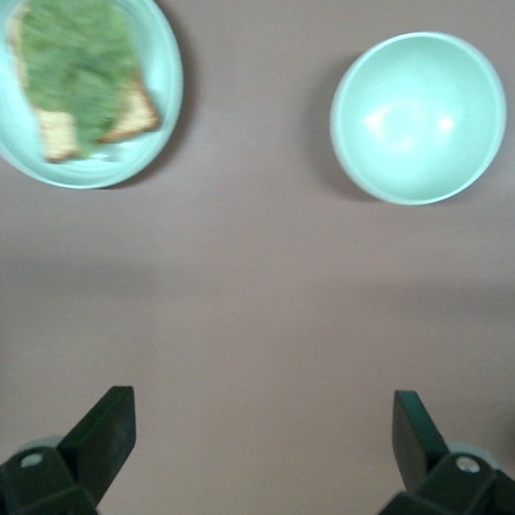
The pale green bowl @ (418,108) is the target. Which way does the plate @ (0,108) have to move in the image to reach it, right or left?
right
Is the pale green bowl @ (418,108) over 6 cm wide? Return a boolean.
True
